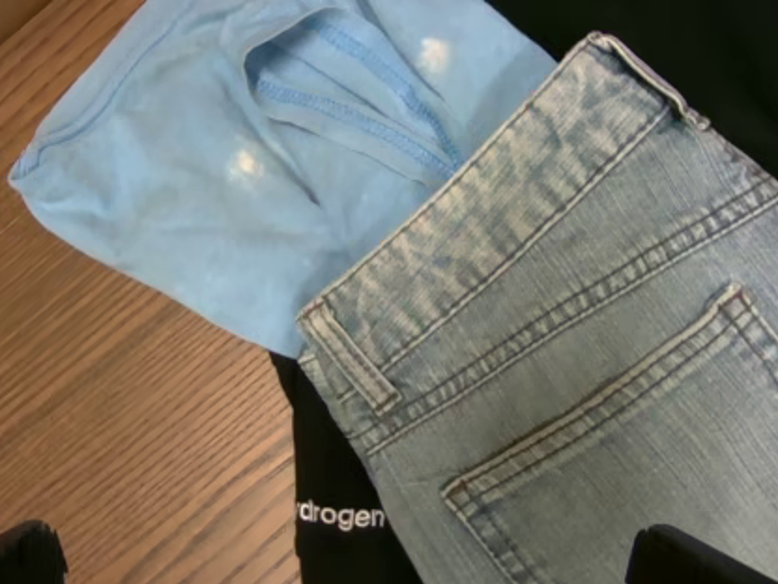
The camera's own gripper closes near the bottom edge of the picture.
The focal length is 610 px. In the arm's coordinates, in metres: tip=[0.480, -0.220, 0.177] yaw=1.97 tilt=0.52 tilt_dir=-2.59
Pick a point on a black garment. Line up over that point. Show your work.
Black garment: pixel (352, 554)
Where the gripper would land: (377, 454)
Error right in the picture ≈ -0.011 m
Error up in the picture ≈ -0.044 m
Picture right, in the arm's axes = (cos(yaw), sin(yaw)) = (cos(1.97), sin(1.97)) = (-0.389, 0.921)
Picture up, in the arm's axes = (-sin(yaw), cos(yaw)) = (-0.921, -0.389)
Move = error right · picture right + error up · picture up = -0.011 · (-0.389, 0.921) + (-0.044) · (-0.921, -0.389) = (0.045, 0.007) m
Target = tip + move = (0.480, -0.220) + (0.045, 0.007) = (0.525, -0.213) m
Length of the move = √(0.045² + 0.007²) = 0.046 m
Lined up already (within 0.02 m)? 0.046 ≥ 0.02, so no
